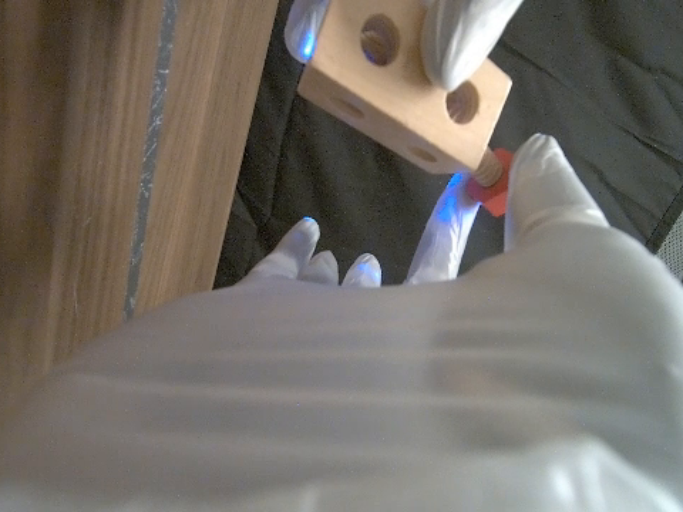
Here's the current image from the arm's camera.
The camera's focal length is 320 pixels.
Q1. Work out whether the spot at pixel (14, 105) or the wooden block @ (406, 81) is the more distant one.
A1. spot at pixel (14, 105)

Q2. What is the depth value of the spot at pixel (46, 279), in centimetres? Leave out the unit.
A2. 21.3

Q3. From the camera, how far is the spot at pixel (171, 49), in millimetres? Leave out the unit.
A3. 263

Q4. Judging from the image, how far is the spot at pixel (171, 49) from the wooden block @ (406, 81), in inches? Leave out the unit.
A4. 9.9

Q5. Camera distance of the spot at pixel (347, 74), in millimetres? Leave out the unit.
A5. 81

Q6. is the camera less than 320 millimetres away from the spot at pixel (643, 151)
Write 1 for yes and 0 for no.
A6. 0

